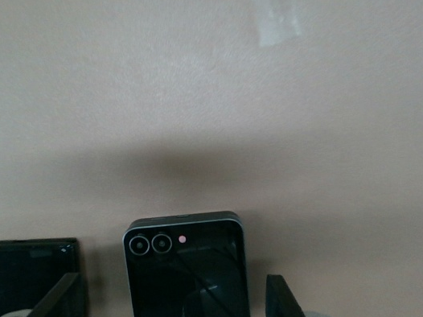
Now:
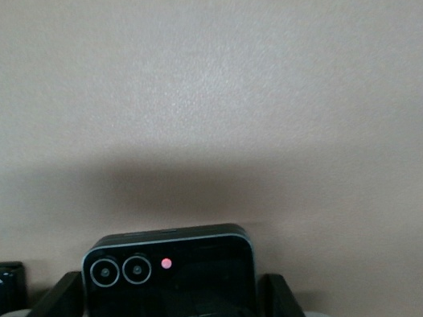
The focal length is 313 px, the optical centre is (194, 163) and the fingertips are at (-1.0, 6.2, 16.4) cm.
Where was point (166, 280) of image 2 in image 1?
[182, 251]
